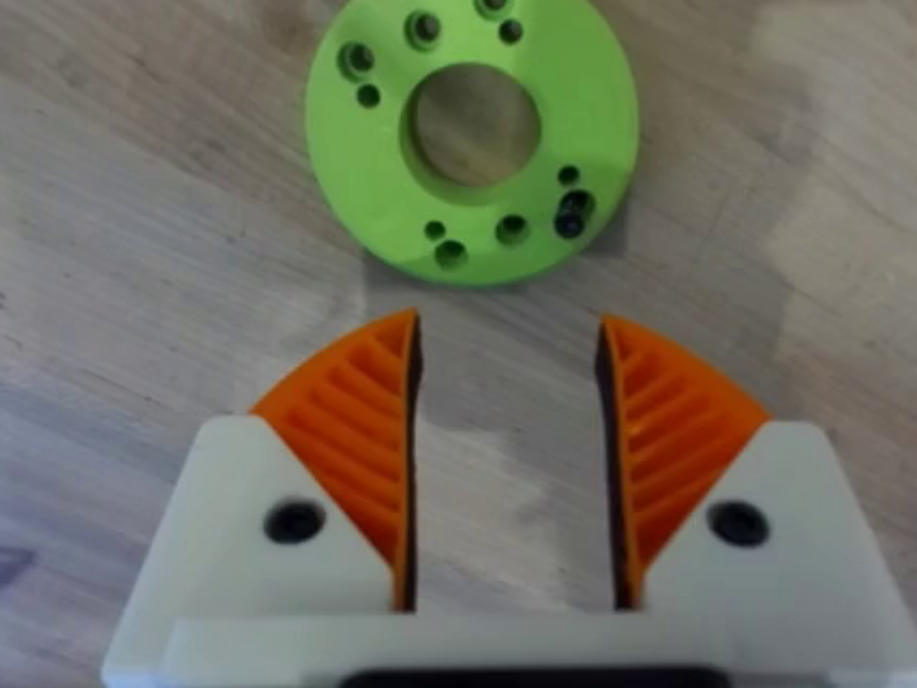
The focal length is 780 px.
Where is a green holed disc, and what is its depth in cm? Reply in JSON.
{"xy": [470, 7], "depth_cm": 19.9}
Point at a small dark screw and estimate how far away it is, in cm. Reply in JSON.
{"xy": [294, 526], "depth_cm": 14.2}
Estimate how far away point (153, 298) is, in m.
0.258
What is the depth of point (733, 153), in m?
0.234
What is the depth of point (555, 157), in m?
0.214
